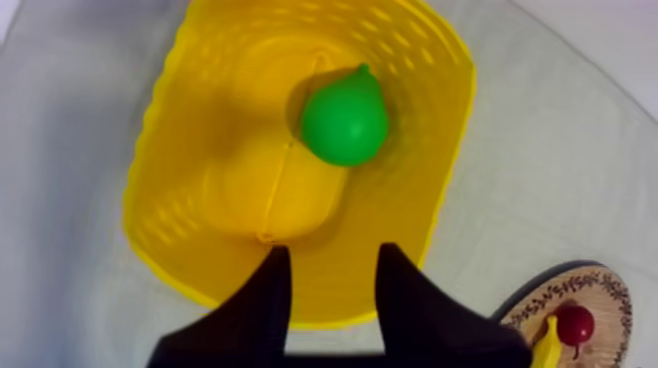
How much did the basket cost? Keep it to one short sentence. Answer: I can't tell the basket's price from the photo.
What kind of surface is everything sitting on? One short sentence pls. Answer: Everything is on a pale, whitish-grey surface.
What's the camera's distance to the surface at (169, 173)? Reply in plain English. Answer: Its depth is about 25.1cm.
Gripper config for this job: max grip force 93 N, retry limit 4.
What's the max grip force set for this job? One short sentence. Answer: The max grip force is set to 93 N.
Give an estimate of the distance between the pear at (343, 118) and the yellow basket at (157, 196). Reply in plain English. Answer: Estimated: 14.1cm.
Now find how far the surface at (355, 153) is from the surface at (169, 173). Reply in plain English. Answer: I get 13.7cm.
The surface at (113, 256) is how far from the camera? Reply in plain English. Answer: Looks like 31.1cm.
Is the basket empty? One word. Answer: No
